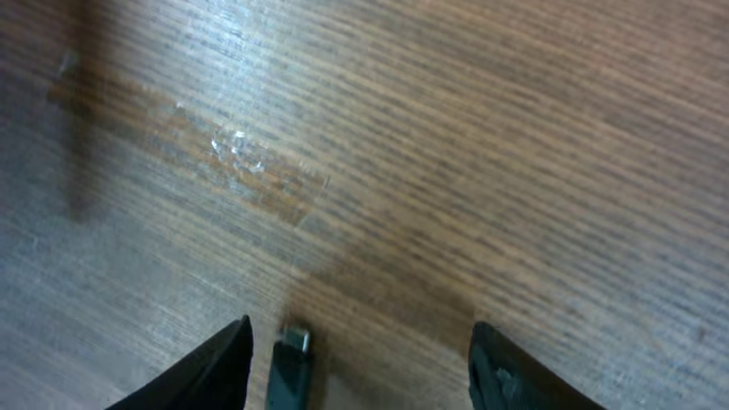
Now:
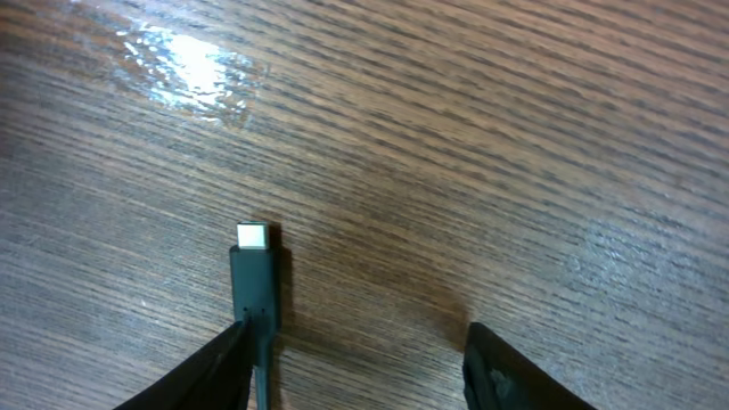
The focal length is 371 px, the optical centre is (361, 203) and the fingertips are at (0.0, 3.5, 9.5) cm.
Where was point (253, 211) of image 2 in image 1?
[293, 299]
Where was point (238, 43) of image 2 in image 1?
[305, 156]
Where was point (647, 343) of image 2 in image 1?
out of view
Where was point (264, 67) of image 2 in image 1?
[324, 179]
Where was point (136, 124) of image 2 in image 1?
[206, 209]
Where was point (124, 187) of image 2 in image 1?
[186, 259]
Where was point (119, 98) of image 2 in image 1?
[197, 186]
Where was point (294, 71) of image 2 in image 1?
[349, 185]
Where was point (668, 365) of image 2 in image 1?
out of view
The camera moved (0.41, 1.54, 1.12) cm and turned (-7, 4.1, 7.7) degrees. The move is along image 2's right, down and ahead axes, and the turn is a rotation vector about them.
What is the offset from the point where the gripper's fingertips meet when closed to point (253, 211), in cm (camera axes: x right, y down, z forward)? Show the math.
Match in image 1: (293, 299)
Lens distortion: small
Corrected for the turn = (293, 299) rotated by (7, -4.1, -7.7) degrees = (278, 263)
Shift in y = 263 - 211 = 52 px
Pixels from centre = 263 - 203 = 60 px
Depth = (focal length * move down - pixels from centre * move ahead) / shift = (371 * 1.54 - 60 * 1.12) / 52 = (571.34 - 67.2) / 52 = 504.14 / 52 = 9.7 cm
Right of the camera = (x - centre x) * depth / focal length = (253 - 361) * 9.7 / 371 = -2.8 cm
Down from the camera = (y - centre y) * depth / focal length = (211 - 203) * 9.7 / 371 = 0.2 cm
From the fingertips = (right, down, depth) - fingertips = (-2.8, 0.2, 9.7) - (0.0, 3.5, 9.5) = (-2.8, -3.3, 0.2) cm
Would the fingertips close on that exact spot? no
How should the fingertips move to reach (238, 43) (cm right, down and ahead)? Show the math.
Match in image 1: (305, 156)
Lens distortion: small
Corrected for the turn = (305, 156) rotated by (7, -4.1, -7.7) degrees = (267, 118)
Shift in y = 118 - 43 = 75 px
Pixels from centre = 118 - 203 = -85 px
Depth = (focal length * move down - pixels from centre * move ahead) / shift = (371 * 1.54 - (-85) * 1.12) / 75 = (571.34 - (-95.2)) / 75 = 666.54 / 75 = 8.9 cm
Right of the camera = (x - centre x) * depth / focal length = (238 - 361) * 8.9 / 371 = -3.0 cm
Down from the camera = (y - centre y) * depth / focal length = (43 - 203) * 8.9 / 371 = -3.8 cm
From the fingertips = (right, down, depth) - fingertips = (-3.0, -3.8, 8.9) - (0.0, 3.5, 9.5) = (-3.0, -7.3, -0.6) cm
Would the fingertips close on that exact spot? no
